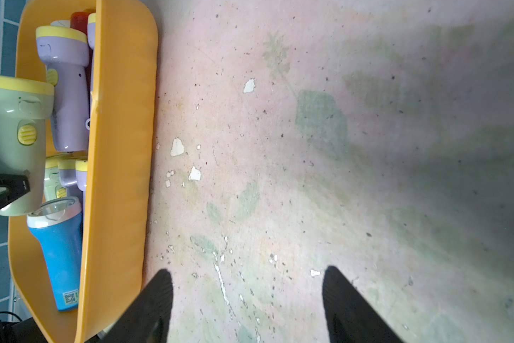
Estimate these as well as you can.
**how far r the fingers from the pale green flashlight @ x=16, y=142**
24.8cm.

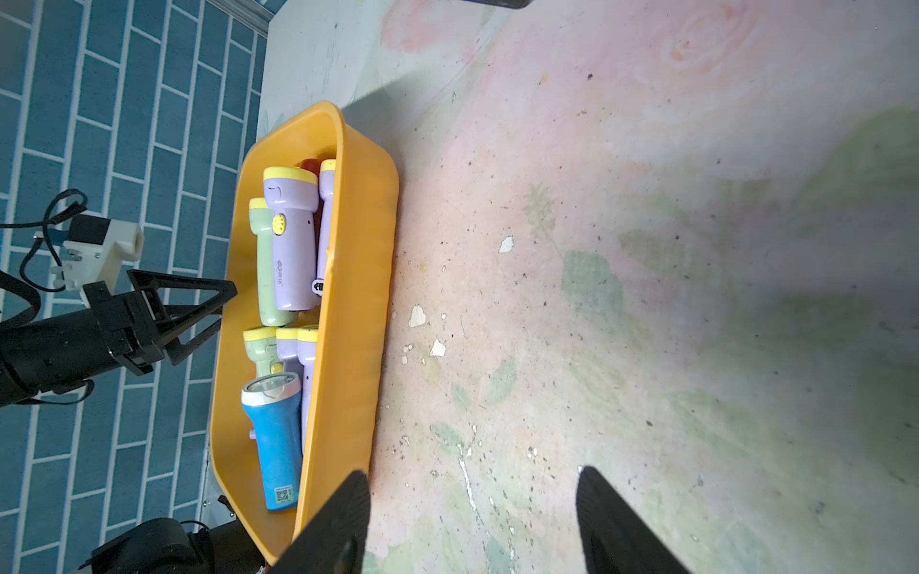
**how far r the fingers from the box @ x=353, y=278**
19.1cm.

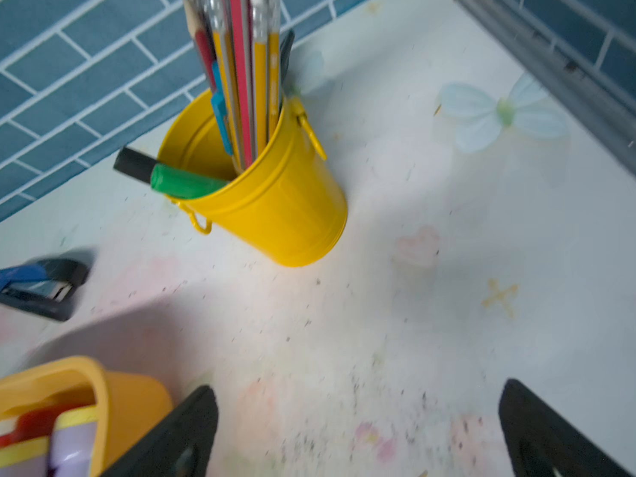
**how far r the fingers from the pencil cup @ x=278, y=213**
12.9cm.

